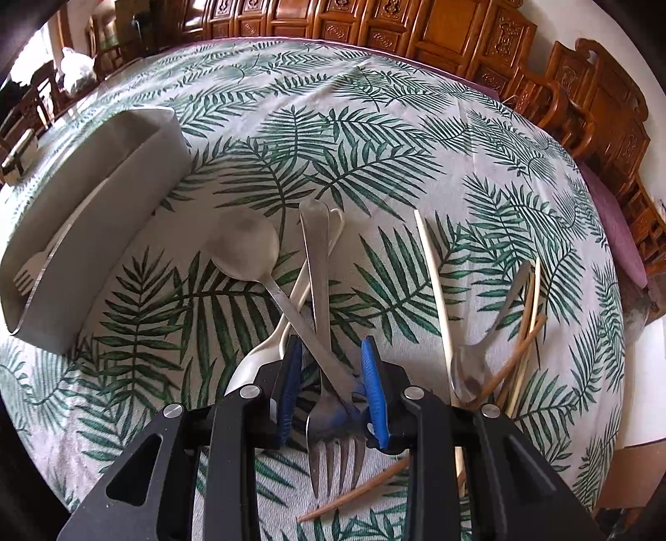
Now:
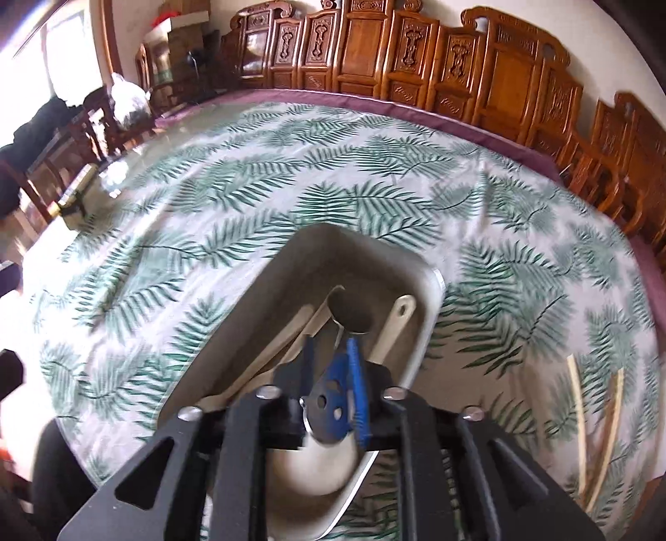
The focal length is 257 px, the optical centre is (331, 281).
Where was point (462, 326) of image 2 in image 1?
[231, 170]
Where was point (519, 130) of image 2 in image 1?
[459, 62]
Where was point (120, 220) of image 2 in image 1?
[42, 163]
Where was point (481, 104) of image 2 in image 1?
[417, 38]
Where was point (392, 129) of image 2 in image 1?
[277, 48]
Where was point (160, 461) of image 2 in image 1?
on the gripper
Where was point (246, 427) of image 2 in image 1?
on the gripper
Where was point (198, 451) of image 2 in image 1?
on the gripper
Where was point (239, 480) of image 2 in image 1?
on the gripper
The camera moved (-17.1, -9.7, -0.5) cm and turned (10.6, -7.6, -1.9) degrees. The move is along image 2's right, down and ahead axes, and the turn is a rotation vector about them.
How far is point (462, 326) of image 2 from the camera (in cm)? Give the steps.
Same point in image 1: (231, 170)
Lens distortion: too large to triangulate
Depth: about 20.9 cm
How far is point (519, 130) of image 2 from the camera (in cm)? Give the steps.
Same point in image 1: (459, 62)
Lens distortion: too large to triangulate
Depth: about 74.2 cm
